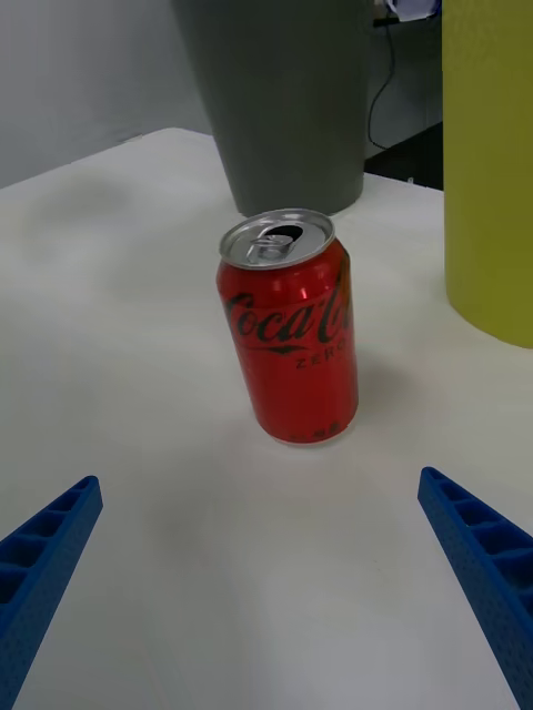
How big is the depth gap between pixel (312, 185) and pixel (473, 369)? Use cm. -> around 18.2 centimeters
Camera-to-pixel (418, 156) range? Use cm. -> around 257.0 centimeters
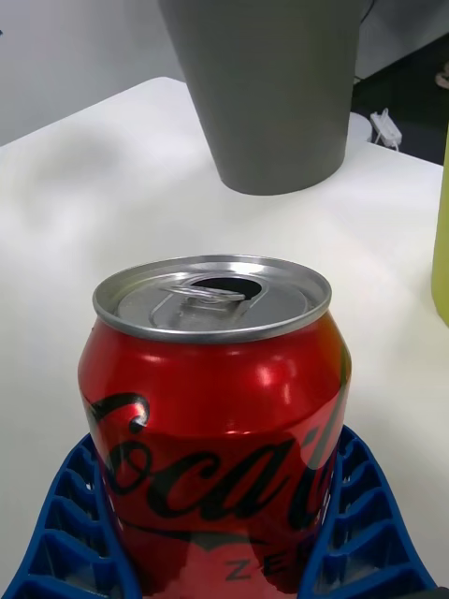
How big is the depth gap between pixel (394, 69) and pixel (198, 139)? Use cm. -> around 193.9 centimeters
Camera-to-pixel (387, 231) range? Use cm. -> around 34.7 centimeters
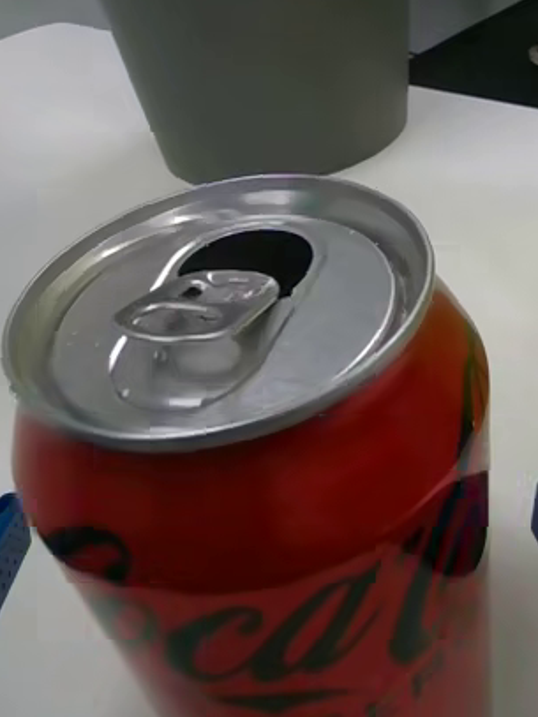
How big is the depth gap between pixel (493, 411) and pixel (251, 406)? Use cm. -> around 15.8 centimeters
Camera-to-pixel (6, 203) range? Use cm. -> around 45.0 centimeters
